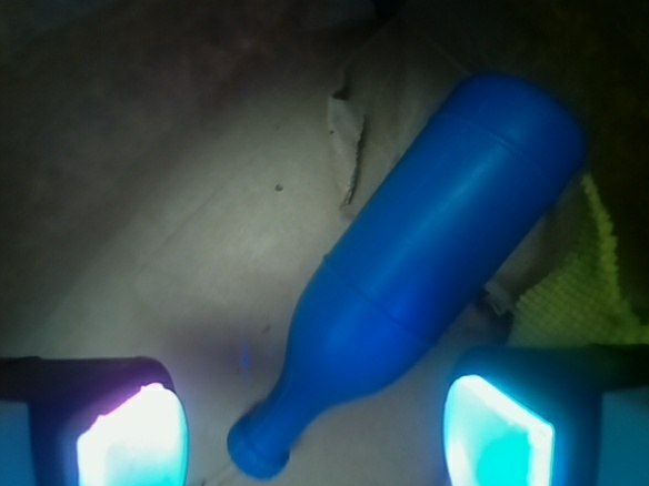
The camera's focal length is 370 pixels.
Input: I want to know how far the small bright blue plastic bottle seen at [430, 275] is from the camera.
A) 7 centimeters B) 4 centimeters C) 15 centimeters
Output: A
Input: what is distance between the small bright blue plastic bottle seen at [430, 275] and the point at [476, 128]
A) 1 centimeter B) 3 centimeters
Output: B
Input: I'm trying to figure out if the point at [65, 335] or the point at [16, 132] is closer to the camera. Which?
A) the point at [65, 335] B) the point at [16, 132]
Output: B
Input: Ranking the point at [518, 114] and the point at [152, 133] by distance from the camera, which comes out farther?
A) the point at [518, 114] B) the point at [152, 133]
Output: B
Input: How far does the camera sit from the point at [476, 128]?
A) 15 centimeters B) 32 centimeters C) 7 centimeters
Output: C
